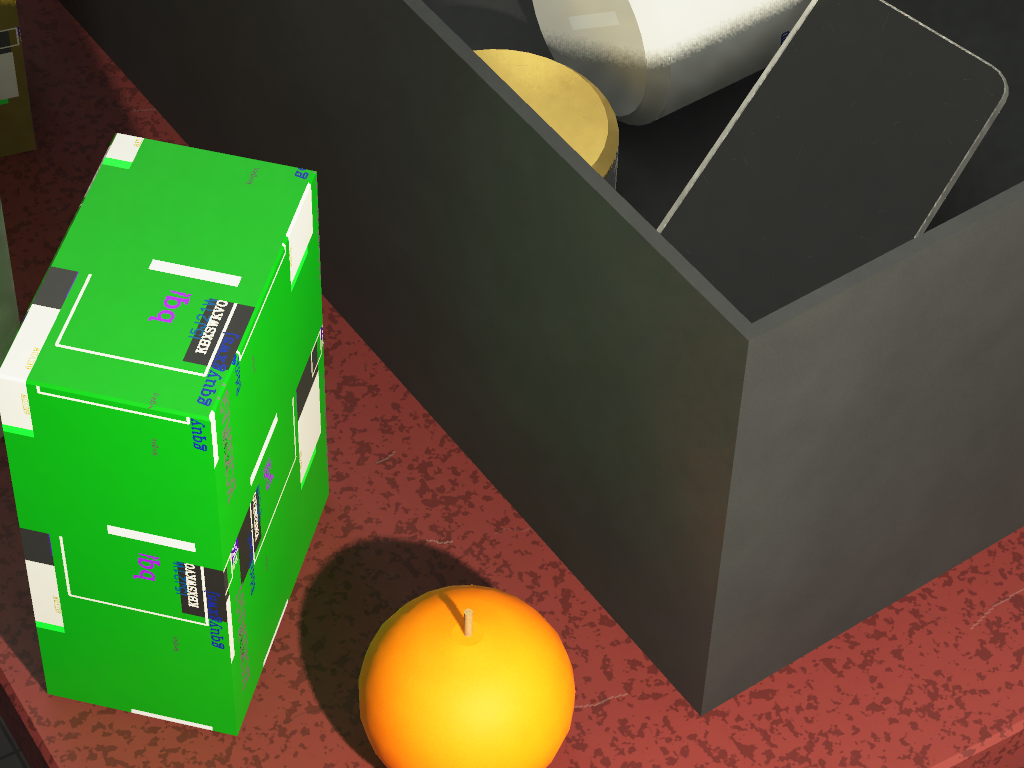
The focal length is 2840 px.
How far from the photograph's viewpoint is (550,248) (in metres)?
0.815

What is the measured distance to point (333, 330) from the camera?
3.181 ft

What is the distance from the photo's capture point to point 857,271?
0.758 meters

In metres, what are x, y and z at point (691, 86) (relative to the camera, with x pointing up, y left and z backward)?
(0.105, -0.063, -1.001)

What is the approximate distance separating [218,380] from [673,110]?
1.004 feet

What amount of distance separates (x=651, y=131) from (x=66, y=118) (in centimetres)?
21.4

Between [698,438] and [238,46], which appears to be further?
[238,46]

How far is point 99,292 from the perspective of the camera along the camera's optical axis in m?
0.777

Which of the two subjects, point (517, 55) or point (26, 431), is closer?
point (26, 431)

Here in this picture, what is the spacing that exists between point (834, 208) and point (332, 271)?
6.79 inches

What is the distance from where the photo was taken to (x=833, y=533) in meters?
0.841

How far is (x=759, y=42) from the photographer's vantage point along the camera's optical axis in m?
1.007

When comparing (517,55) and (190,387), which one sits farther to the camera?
(517,55)

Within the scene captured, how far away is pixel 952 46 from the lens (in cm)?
99.8

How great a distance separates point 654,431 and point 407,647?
0.094 metres

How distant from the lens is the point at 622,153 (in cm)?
102.7

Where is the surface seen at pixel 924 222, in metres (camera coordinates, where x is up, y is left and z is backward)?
(0.055, -0.141, -0.970)
